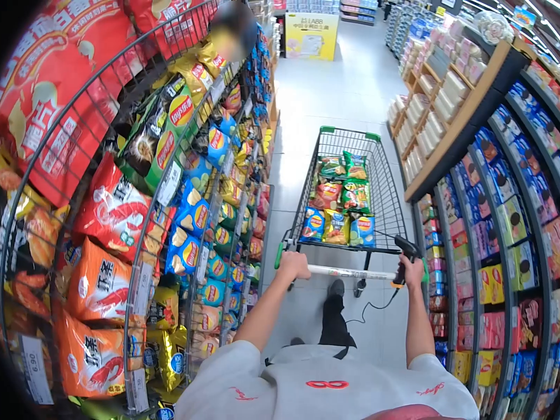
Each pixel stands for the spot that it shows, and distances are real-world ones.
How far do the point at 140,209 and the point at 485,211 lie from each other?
1489 mm

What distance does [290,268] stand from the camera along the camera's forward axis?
22.32 inches

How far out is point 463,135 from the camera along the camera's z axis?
921 millimetres

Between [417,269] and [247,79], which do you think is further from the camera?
[247,79]

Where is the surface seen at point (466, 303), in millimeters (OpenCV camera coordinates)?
(1132, 589, 858)

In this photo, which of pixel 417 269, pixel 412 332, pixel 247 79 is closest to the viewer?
pixel 412 332

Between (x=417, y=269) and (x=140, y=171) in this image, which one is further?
(x=417, y=269)

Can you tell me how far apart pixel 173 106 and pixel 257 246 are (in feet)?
3.673

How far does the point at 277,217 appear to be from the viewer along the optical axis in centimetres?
174.9

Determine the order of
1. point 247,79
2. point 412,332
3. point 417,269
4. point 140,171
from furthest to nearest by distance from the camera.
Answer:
point 247,79 > point 417,269 > point 412,332 > point 140,171

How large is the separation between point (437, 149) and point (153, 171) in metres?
1.653

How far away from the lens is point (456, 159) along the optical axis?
108.5 cm

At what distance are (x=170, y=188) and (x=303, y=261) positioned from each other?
16.73 inches

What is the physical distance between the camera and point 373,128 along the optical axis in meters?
2.200

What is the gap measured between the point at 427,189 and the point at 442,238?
0.439 meters

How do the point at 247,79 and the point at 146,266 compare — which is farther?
the point at 247,79

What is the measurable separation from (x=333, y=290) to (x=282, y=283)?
104.4cm

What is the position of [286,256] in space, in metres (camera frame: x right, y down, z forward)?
(0.018, 0.137, 0.629)

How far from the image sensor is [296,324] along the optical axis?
4.501 ft

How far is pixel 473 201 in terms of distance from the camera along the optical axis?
92.5 centimetres

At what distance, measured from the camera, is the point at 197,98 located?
507 mm

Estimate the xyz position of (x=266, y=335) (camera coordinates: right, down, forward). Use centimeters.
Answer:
(-3.9, 28.9, 44.0)

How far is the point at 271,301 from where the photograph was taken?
482 mm
